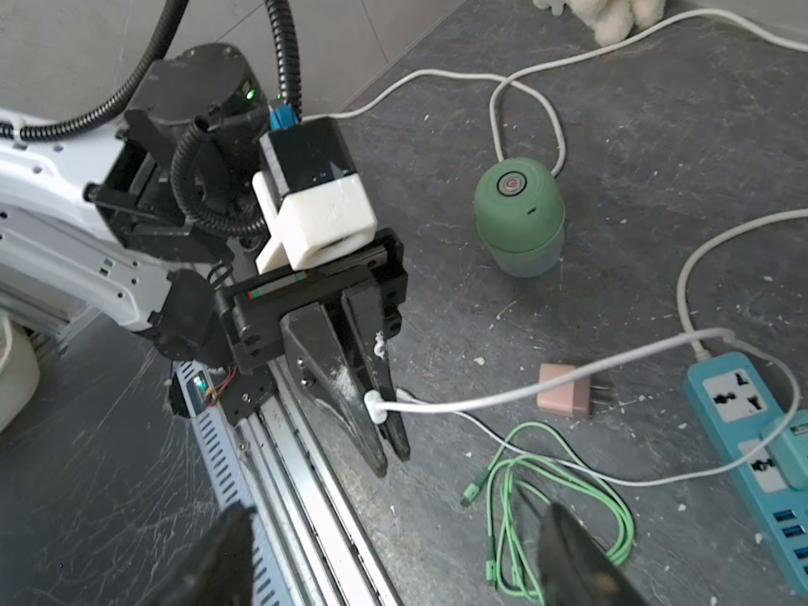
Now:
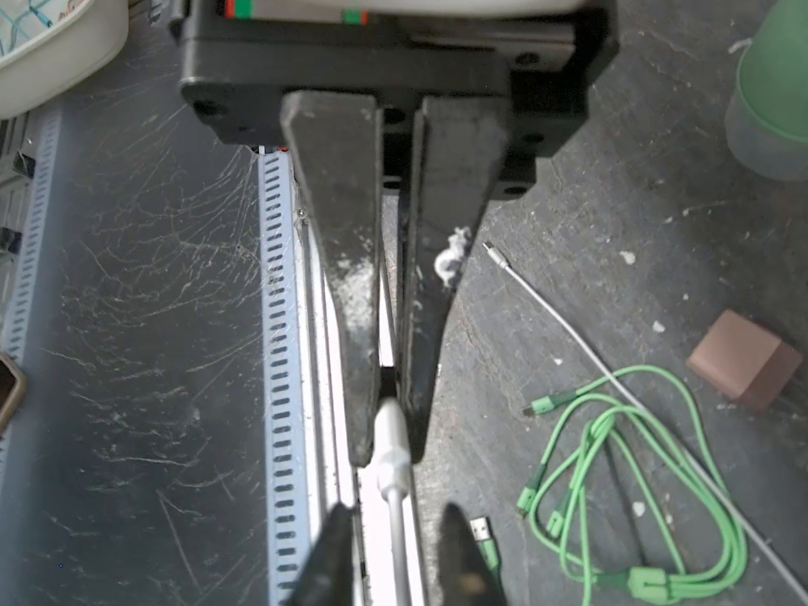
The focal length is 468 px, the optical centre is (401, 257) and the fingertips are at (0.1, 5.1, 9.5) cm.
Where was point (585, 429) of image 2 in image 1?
[503, 491]
